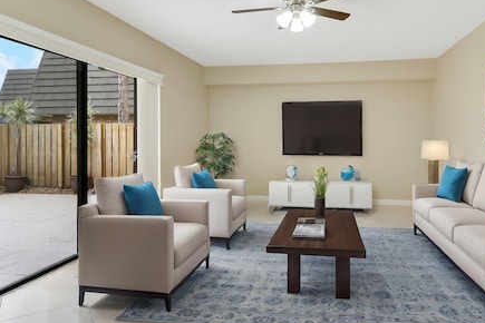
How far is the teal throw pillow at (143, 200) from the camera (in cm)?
296.6
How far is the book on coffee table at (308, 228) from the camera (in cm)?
313.6
